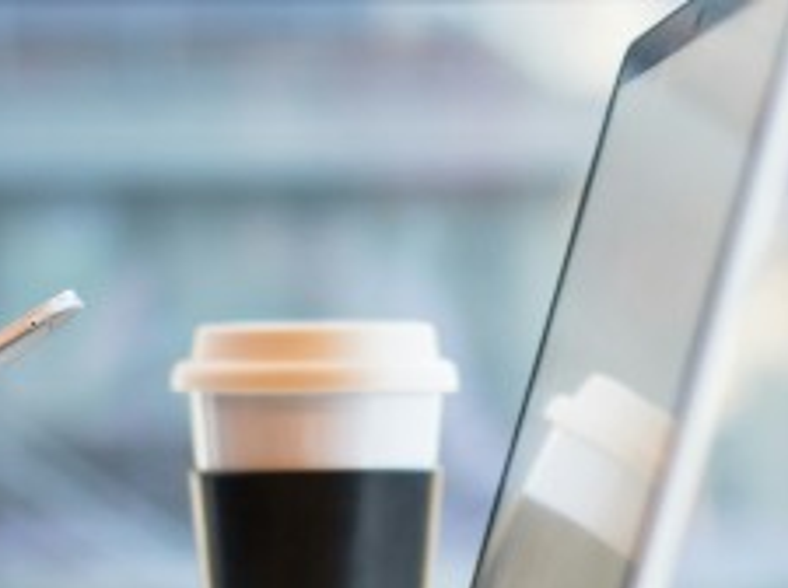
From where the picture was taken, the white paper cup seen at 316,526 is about 50.2 in away.
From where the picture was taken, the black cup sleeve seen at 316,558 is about 50.3 in away.
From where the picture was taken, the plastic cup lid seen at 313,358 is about 49.9 in away.
